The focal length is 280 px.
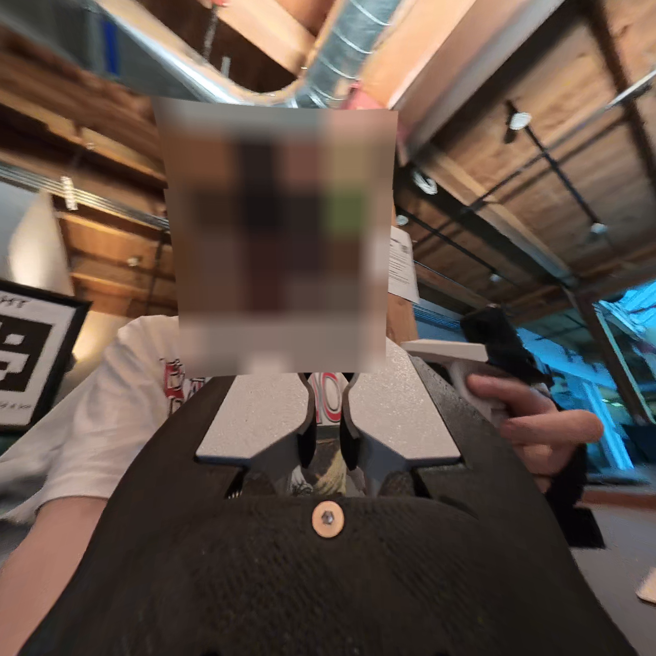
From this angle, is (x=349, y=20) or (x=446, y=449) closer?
(x=446, y=449)

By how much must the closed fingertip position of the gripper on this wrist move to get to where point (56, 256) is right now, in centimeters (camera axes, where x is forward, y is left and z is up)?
(279.8, 291.0, 74.9)

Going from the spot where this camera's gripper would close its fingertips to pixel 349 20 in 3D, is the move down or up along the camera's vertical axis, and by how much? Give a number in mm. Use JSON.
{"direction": "up", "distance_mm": 1400}

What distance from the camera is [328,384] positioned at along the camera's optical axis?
48.6cm

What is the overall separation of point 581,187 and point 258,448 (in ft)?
14.49

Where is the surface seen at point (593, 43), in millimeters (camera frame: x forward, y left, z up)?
(1982, -1910, 2051)

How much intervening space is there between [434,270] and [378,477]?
15.291ft

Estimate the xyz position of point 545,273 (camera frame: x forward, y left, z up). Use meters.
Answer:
(4.414, -3.488, 0.874)

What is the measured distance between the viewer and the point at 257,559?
0.147 feet

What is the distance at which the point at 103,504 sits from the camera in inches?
9.56

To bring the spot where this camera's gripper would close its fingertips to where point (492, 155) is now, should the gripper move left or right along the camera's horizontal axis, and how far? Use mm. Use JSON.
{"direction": "right", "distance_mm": 1617}

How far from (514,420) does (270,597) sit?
21.3cm

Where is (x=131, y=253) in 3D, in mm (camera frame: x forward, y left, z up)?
(3653, 2610, 986)

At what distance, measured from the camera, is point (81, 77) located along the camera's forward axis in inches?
75.85

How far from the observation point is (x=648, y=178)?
9.799ft

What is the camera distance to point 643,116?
2177 millimetres

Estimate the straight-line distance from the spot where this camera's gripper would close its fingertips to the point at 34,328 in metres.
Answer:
0.78

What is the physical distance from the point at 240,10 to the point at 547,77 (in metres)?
2.31

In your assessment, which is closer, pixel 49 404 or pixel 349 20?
pixel 49 404

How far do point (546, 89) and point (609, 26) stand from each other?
1.655ft

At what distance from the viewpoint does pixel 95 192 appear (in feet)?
8.37

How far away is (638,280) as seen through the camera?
3894 mm

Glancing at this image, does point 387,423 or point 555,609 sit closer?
point 555,609

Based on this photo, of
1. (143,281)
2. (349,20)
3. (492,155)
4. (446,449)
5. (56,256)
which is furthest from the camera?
(143,281)

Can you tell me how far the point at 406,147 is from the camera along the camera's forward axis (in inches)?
73.54

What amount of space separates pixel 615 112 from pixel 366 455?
3.89 m

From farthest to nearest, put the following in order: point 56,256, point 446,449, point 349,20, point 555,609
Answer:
point 56,256 > point 349,20 > point 446,449 > point 555,609
